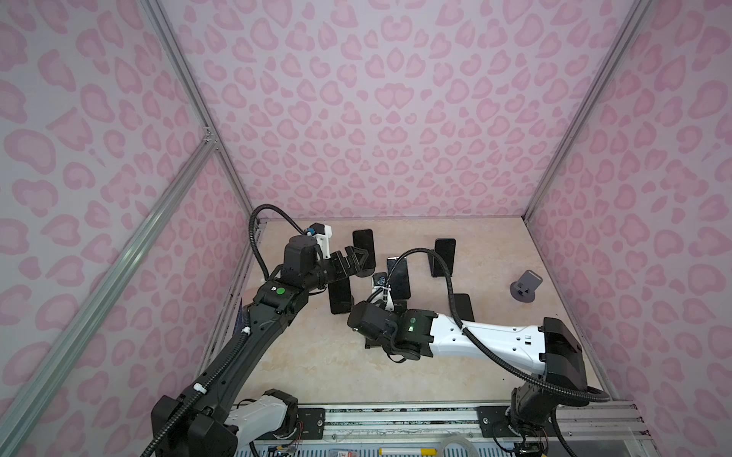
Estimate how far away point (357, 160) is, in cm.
104.8
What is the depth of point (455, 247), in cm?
97.8
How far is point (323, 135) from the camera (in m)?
0.98
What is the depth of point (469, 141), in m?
1.00
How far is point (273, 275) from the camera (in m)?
0.58
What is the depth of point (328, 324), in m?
0.93
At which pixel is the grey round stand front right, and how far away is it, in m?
(523, 290), 0.957 m
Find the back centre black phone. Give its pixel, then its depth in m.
(363, 238), 0.987 m
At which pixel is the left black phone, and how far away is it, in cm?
(339, 293), 90.9 cm
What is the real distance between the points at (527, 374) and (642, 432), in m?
0.67
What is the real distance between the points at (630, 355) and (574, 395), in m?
0.62
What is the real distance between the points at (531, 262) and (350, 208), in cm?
75.2
